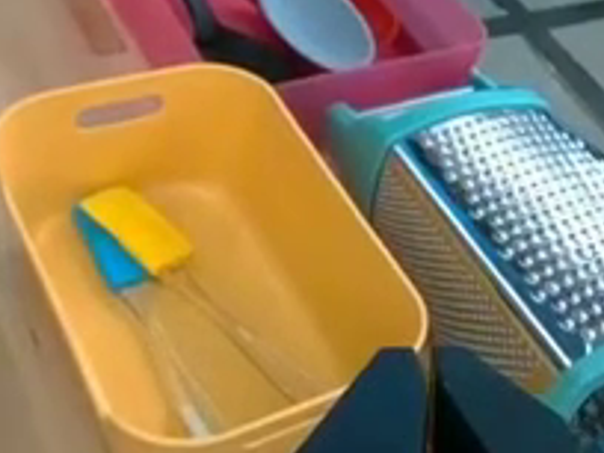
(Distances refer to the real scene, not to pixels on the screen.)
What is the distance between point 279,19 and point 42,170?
0.190 m

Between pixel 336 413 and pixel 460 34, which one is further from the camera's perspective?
pixel 460 34

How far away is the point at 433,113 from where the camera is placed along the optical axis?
50.7 centimetres

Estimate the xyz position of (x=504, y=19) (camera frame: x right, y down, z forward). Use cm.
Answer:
(48.4, -49.3, 228.7)

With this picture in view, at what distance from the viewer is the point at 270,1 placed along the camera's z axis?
1.997 feet

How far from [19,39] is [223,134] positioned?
0.180 meters

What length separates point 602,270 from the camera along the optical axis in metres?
0.413

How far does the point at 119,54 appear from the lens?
626 millimetres

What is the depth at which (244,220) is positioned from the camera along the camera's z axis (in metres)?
0.533

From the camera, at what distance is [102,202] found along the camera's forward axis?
1.683 ft

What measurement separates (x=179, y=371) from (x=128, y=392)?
0.026 metres

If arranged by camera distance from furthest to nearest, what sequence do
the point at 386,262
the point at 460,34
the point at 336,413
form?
the point at 460,34
the point at 386,262
the point at 336,413

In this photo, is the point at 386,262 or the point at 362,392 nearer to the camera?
the point at 362,392

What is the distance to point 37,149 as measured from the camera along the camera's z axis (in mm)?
481

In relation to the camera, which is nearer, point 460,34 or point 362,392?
point 362,392

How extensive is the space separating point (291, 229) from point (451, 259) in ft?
0.294

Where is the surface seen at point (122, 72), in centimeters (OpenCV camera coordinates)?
(-11.1, -9.6, 61.5)

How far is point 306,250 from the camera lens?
49.2 cm

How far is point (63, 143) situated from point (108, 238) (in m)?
0.053

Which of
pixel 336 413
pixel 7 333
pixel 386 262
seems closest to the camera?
pixel 336 413

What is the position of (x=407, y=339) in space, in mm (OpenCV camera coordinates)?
(48, 51, 437)

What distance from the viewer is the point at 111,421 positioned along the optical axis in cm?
37.2

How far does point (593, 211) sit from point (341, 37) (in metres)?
0.228
